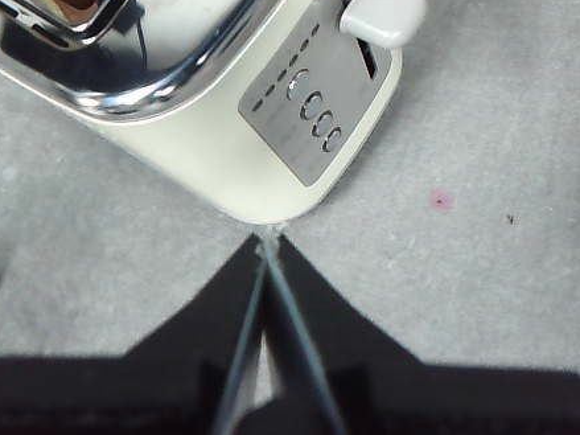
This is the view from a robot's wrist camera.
In the wrist cam, what up/down offset separates the end effector's pointing axis from the button?
Up by 31 mm

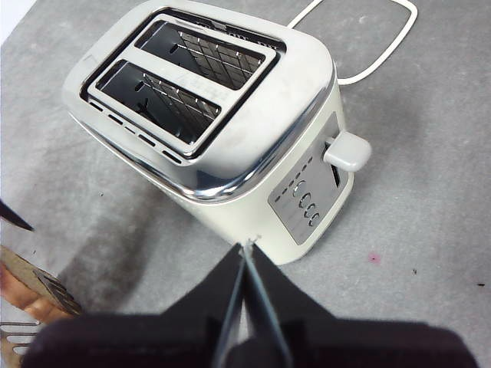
In the wrist cam, what up/down offset separates the end effector's pointing axis from the bread?
Down by 126 mm

